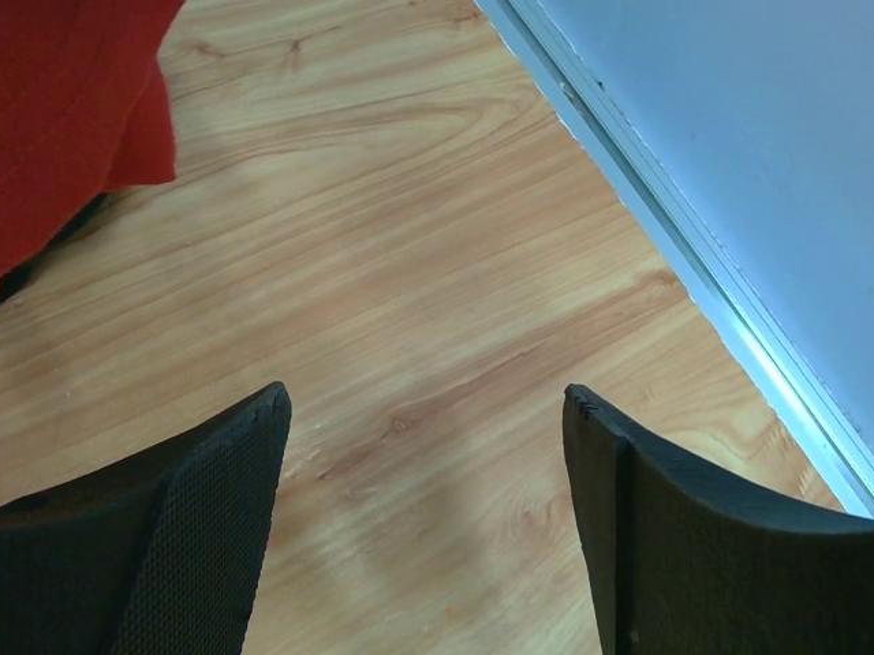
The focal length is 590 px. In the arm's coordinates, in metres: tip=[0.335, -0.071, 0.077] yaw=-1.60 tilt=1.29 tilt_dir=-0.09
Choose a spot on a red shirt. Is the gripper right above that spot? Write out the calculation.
Red shirt: pixel (0, 150)
Spot straight below the gripper: (391, 453)
Offset right in the picture ~ -0.075 m
Offset up in the picture ~ 0.014 m
Picture right, in the arm's axes = (cos(yaw), sin(yaw)) = (cos(-1.60), sin(-1.60)) = (-0.029, -1.000)
Picture up, in the arm's axes = (-sin(yaw), cos(yaw)) = (1.000, -0.029)
Move = offset right * picture right + offset up * picture up = -0.075 * (-0.029, -1.000) + 0.014 * (1.000, -0.029) = (0.016, 0.075) m
New position = tip + move = (0.335, -0.071) + (0.016, 0.075) = (0.351, 0.004) m
Length of the move = sqrt(0.016**2 + 0.075**2) = 0.077 m
Lined up (within 0.02 m)? 0.077 >= 0.02, so no
